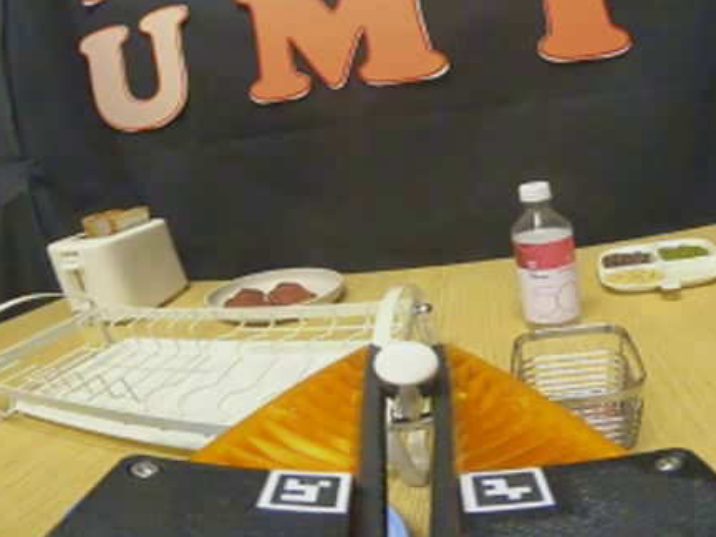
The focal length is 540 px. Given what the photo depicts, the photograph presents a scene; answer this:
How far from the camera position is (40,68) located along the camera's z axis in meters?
0.986

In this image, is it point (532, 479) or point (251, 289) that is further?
point (251, 289)

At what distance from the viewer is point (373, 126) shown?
2.735 ft

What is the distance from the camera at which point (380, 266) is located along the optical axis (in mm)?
902

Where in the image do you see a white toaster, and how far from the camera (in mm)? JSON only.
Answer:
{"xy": [116, 262], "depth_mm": 681}

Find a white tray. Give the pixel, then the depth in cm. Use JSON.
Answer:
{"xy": [660, 262], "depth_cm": 57.7}

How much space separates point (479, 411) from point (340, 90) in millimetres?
803

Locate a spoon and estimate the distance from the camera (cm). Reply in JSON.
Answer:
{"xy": [405, 383], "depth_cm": 12.9}

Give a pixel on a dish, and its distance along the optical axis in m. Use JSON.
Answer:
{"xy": [274, 292], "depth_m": 0.755}

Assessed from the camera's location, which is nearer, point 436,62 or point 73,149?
point 436,62

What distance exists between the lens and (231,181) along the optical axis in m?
0.933

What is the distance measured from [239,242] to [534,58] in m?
0.619

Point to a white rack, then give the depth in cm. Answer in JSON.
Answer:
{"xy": [143, 358], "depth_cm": 58.0}

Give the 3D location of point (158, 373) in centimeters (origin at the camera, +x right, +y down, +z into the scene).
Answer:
(-20.9, 13.5, 54.2)

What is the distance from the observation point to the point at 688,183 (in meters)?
0.734

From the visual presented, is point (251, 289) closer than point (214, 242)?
Yes

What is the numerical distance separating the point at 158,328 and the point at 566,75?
2.371ft

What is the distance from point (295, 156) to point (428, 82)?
0.862 feet

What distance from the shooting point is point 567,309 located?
20.15 inches

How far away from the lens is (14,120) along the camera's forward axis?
1020 millimetres

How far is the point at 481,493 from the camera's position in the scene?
3.02 inches

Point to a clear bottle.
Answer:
(544, 261)

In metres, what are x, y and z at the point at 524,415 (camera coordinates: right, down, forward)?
(0.035, 0.038, 0.110)
